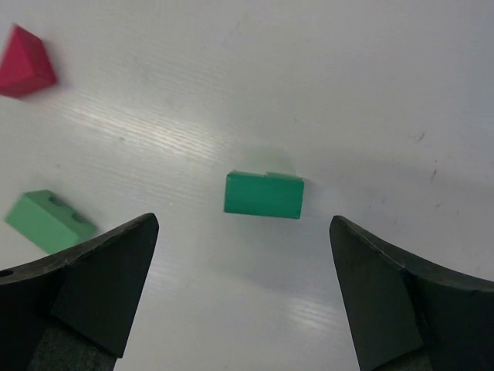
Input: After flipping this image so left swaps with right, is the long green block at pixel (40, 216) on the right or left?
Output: right
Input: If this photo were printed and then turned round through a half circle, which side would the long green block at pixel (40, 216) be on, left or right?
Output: right
